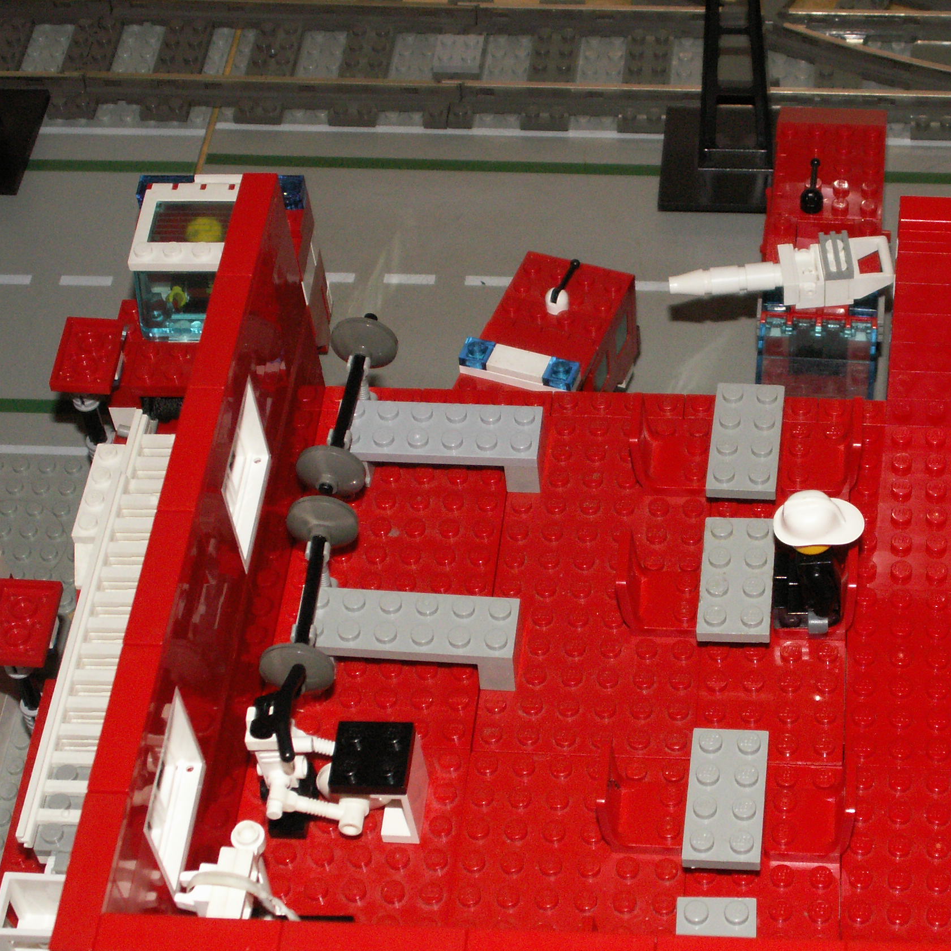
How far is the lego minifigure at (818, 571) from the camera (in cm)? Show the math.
Edge pixels: (824, 492), (788, 628)
True span ≈ 3.0 cm
Span in the image = √((824 − 788)² + (628 − 492)²) = 141 px
Focal length ≈ 2210 px
Distance = focal length × true span ÷ span in the image = 2210 × 3.0 ÷ 141 = 47.0 cm
